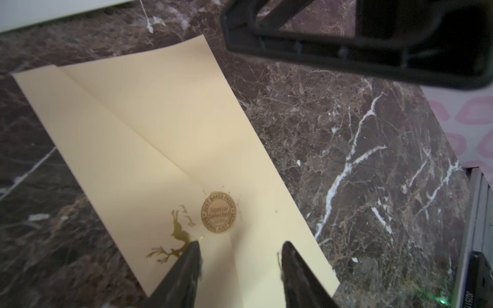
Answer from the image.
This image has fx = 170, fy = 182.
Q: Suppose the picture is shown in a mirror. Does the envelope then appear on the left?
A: no
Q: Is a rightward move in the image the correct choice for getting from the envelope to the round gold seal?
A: yes
